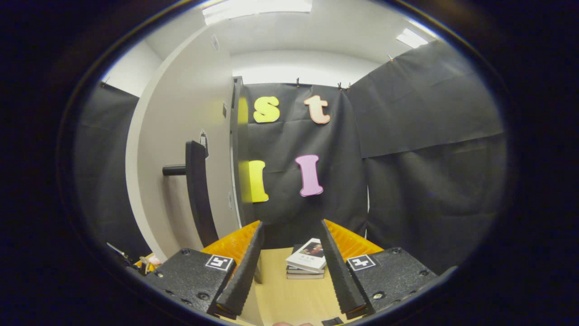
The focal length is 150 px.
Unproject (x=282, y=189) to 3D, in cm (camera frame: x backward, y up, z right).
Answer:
(-90.2, -16.2, -4.8)

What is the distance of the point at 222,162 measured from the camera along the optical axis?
32.6cm

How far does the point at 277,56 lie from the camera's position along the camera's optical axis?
863 mm

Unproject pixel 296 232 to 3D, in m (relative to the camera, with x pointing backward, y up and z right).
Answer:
(-0.892, -0.505, 0.044)

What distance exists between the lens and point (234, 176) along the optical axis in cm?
38.2

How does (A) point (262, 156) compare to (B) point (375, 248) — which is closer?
(B) point (375, 248)

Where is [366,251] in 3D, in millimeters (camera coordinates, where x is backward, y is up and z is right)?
(-78, -71, 55)

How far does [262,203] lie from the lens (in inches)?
34.86

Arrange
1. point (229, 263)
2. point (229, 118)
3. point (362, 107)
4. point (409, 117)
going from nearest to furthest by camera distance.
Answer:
point (229, 263) < point (229, 118) < point (409, 117) < point (362, 107)

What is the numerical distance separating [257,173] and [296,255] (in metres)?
0.592

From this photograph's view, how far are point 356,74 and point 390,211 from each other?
1.292 metres

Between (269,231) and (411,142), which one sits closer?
(411,142)

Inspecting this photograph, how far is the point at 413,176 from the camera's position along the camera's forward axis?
57.8 cm

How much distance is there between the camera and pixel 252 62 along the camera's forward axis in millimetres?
908

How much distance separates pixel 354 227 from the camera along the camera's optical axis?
2.953 ft

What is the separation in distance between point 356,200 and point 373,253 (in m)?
0.954

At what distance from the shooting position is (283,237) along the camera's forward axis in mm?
883

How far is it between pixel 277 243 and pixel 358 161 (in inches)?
33.63

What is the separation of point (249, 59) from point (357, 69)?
972 mm

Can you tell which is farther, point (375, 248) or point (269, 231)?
point (269, 231)

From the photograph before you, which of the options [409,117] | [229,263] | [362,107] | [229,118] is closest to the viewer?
[229,263]

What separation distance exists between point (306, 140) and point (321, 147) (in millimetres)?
114

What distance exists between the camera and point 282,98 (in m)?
0.964
